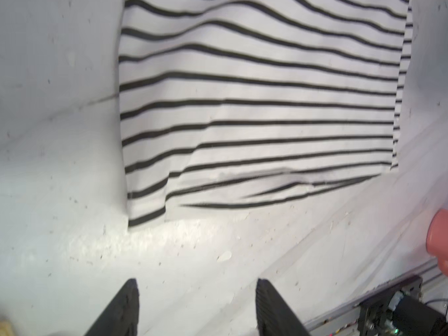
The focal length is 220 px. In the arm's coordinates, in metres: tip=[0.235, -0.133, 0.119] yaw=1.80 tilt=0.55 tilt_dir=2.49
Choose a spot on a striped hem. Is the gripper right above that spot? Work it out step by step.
Striped hem: pixel (231, 182)
Going straight down, the gripper lands at: (152, 226)
Gap right in the picture ≈ 0.086 m
Gap up in the picture ≈ 0.019 m
Picture right, in the arm's axes = (cos(yaw), sin(yaw)) = (cos(1.80), sin(1.80)) = (-0.227, 0.974)
Picture up, in the arm's axes = (-sin(yaw), cos(yaw)) = (-0.974, -0.227)
Move = gap right × picture right + gap up × picture up = 0.086 × (-0.227, 0.974) + 0.019 × (-0.974, -0.227) = (-0.038, 0.079) m
New position = tip + move = (0.235, -0.133) + (-0.038, 0.079) = (0.197, -0.054) m
Length of the move = √((-0.038)² + 0.079²) = 0.088 m
Lined up (within 0.02 m)? 0.088 ≥ 0.02, so no
